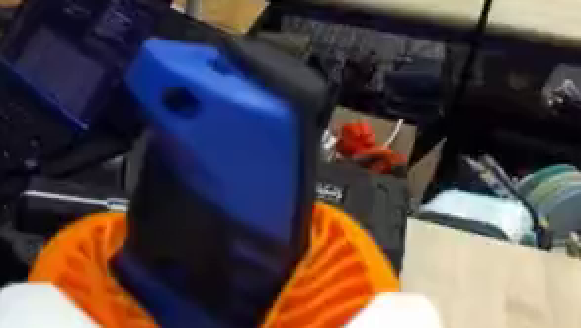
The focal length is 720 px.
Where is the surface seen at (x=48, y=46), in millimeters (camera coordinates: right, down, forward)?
(-337, -165, 976)

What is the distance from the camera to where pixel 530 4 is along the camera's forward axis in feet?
7.10

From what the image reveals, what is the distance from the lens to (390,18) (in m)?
1.99

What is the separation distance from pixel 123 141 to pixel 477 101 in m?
1.50

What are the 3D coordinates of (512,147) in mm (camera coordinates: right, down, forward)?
(608, -46, 2112)

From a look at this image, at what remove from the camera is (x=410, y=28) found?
1.99 m

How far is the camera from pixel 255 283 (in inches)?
6.26

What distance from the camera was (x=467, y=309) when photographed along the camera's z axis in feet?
2.52

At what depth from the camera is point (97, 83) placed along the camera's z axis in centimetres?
89.6

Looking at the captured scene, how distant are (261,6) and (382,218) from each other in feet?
3.79

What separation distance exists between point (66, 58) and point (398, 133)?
55.8 centimetres

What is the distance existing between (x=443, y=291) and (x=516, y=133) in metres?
1.42

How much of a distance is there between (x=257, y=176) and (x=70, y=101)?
0.82 meters

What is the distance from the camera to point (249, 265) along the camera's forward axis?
0.16 m

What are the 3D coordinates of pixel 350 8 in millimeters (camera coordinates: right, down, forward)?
(155, -416, 1985)

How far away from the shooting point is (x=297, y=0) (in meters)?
1.98

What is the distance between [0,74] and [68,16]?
0.14 metres

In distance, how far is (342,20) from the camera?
2.01 metres
